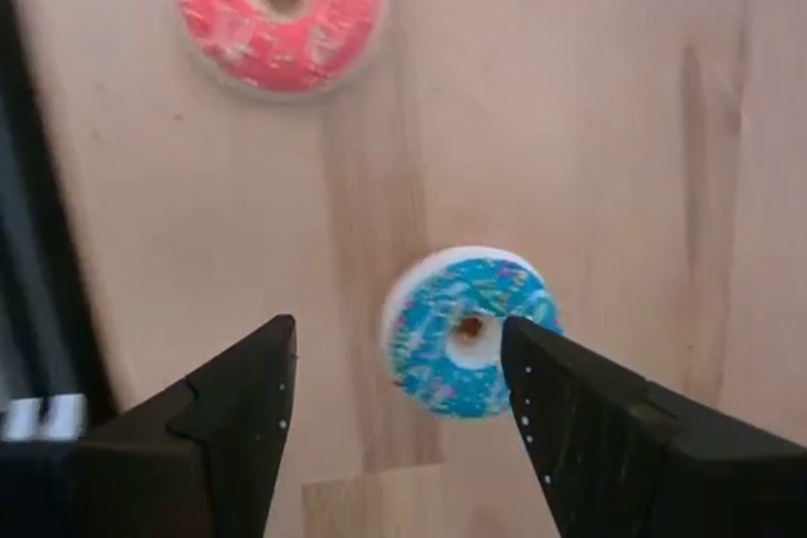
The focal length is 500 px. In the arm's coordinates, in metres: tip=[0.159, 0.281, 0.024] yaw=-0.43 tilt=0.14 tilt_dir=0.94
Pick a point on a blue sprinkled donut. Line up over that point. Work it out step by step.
Blue sprinkled donut: at (468, 334)
Where the gripper would land: (402, 320)
Error right in the image ≈ 0.018 m
Error up in the image ≈ -0.005 m
Image right, in the arm's axes = (cos(yaw), sin(yaw)) = (cos(-0.43), sin(-0.43)) = (0.909, -0.417)
Image up, in the arm's axes = (-sin(yaw), cos(yaw)) = (0.417, 0.909)
Move = error right × image right + error up × image up = 0.018 × (0.909, -0.417) + (-0.005) × (0.417, 0.909) = (0.014, -0.012) m
Goal = tip + move = (0.159, 0.281) + (0.014, -0.012) = (0.173, 0.269) m
Distance to move = √(0.014² + (-0.012)²) = 0.018 m
Lined up already (within 0.02 m)? 0.018 < 0.02, so yes
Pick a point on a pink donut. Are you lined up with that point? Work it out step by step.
Pink donut: at (280, 29)
Where the gripper would land: (402, 320)
Error right in the image ≈ -0.028 m
Error up in the image ≈ 0.066 m
Image right, in the arm's axes = (cos(yaw), sin(yaw)) = (cos(-0.43), sin(-0.43)) = (0.909, -0.417)
Image up, in the arm's axes = (-sin(yaw), cos(yaw)) = (0.417, 0.909)
Move = error right × image right + error up × image up = -0.028 × (0.909, -0.417) + 0.066 × (0.417, 0.909) = (0.002, 0.072) m
Goal = tip + move = (0.159, 0.281) + (0.002, 0.072) = (0.161, 0.353) m
Distance to move = √(0.002² + 0.072²) = 0.072 m
Lined up (within 0.02 m)? 0.072 ≥ 0.02, so no
